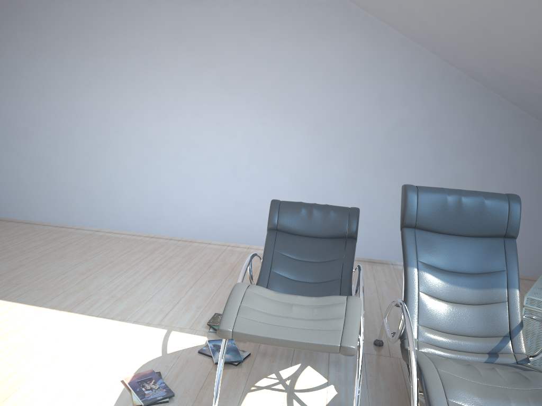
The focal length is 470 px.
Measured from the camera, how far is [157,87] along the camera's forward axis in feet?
18.5

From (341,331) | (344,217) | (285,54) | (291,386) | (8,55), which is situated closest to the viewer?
(341,331)

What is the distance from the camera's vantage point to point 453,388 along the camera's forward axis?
204cm

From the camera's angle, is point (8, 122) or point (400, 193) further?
point (8, 122)

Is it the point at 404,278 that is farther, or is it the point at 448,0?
the point at 448,0

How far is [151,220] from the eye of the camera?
5.94m

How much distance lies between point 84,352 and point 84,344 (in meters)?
0.10

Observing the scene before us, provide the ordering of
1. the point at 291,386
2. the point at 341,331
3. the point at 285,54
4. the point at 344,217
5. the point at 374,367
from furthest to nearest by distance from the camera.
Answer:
the point at 285,54
the point at 344,217
the point at 374,367
the point at 291,386
the point at 341,331

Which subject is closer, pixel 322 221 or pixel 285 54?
pixel 322 221

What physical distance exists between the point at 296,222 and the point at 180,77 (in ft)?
9.02

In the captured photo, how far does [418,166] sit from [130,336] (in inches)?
142

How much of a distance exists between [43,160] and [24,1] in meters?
1.93

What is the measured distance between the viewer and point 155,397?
2.66m

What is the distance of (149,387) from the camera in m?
2.74

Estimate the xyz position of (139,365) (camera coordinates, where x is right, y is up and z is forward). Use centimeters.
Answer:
(-84, -105, 303)

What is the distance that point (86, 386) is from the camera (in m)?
2.75

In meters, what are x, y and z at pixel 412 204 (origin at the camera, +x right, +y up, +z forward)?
(0.92, -0.01, 3.06)

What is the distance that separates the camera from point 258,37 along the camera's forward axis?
17.6ft

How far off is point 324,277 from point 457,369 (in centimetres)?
132

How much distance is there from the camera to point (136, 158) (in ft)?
19.1

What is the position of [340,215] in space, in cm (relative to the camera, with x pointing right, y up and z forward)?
(56, -10, 377)

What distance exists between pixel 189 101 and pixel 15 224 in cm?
284

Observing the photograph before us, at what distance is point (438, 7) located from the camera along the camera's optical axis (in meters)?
3.64
